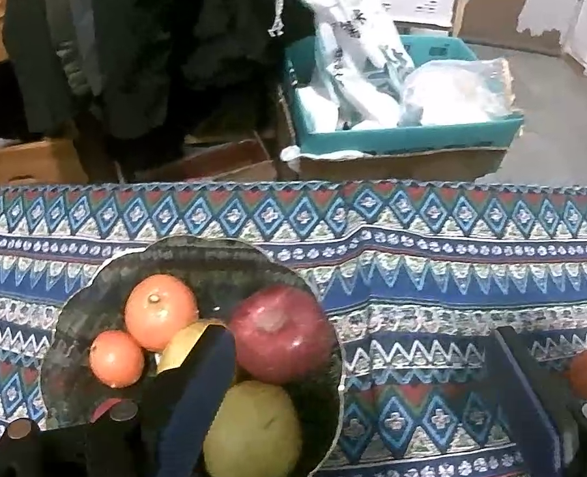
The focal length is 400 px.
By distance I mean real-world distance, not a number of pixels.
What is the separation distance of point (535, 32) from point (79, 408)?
2.03 meters

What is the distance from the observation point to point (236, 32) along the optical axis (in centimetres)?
55.6

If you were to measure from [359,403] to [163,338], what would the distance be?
15.8cm

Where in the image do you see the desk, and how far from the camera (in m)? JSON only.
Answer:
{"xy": [426, 278], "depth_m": 0.340}

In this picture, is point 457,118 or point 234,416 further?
point 457,118

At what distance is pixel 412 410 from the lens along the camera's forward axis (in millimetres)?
262

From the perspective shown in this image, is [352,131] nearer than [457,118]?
Yes

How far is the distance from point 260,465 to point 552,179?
110.0 cm

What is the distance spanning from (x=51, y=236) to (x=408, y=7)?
0.71m

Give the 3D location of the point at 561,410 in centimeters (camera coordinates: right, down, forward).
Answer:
(5.6, 3.9, 6.7)

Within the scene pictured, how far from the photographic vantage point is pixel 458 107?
55.4cm

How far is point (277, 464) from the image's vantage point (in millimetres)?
218

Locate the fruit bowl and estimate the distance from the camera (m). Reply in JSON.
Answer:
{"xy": [68, 338], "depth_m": 0.301}

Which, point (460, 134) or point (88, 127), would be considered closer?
point (460, 134)

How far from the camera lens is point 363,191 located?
39.0 centimetres

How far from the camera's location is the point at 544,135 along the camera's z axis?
1.08m

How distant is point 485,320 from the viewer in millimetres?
324

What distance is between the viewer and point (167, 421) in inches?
3.09

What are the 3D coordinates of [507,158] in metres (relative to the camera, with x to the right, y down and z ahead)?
(0.605, -0.230, 1.010)
